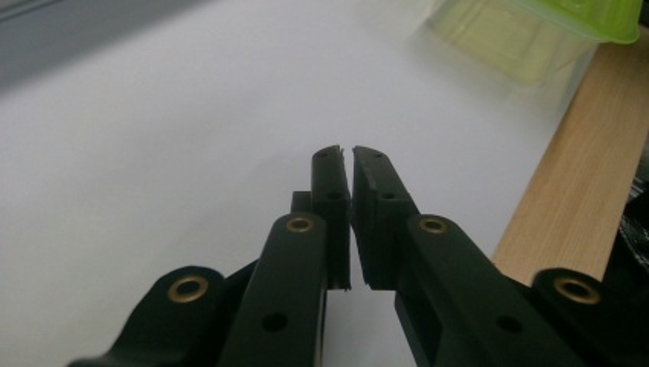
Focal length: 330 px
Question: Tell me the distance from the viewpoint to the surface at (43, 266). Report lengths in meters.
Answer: 0.115 m

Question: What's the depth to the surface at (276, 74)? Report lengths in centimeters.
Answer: 18.0 cm

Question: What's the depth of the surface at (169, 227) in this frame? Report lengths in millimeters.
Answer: 130 mm

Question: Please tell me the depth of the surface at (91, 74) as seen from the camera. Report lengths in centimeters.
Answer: 15.8 cm

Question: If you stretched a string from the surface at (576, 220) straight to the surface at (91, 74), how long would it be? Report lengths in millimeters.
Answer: 266 mm

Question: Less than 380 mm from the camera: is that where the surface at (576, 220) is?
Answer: Yes

